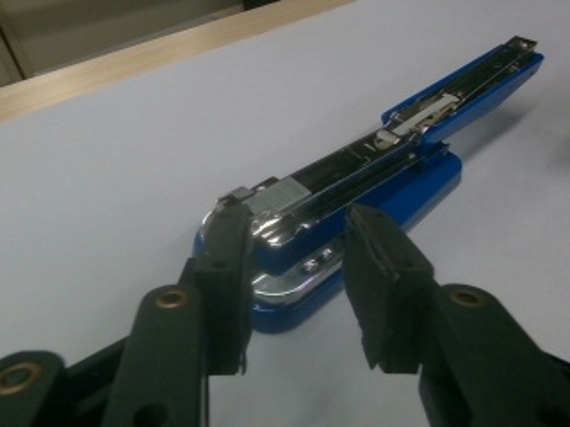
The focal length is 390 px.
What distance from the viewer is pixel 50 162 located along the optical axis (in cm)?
20.3

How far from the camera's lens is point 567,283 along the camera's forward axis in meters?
0.160

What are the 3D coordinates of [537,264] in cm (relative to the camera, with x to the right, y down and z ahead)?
(10.4, 2.1, 16.7)

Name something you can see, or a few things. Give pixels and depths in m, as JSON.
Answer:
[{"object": "stapler", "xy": [382, 169], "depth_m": 0.169}]

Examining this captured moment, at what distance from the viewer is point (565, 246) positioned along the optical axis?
0.174 m

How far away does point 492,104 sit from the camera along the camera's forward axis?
210mm

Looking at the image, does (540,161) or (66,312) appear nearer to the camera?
(66,312)

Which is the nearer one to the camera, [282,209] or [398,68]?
[282,209]

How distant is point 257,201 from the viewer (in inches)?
5.35

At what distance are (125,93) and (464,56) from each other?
251 millimetres

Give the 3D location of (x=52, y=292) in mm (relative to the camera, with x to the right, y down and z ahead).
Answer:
(-93, 32, 148)

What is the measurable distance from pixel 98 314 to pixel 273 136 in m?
0.134

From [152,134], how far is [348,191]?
12.8cm

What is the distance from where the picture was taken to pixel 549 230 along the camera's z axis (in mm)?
180

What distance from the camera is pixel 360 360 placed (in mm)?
135

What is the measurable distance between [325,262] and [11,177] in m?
0.171

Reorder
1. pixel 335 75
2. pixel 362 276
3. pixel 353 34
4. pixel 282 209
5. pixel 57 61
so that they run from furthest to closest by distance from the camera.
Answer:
1. pixel 57 61
2. pixel 353 34
3. pixel 335 75
4. pixel 282 209
5. pixel 362 276

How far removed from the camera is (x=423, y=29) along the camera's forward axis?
0.335 metres
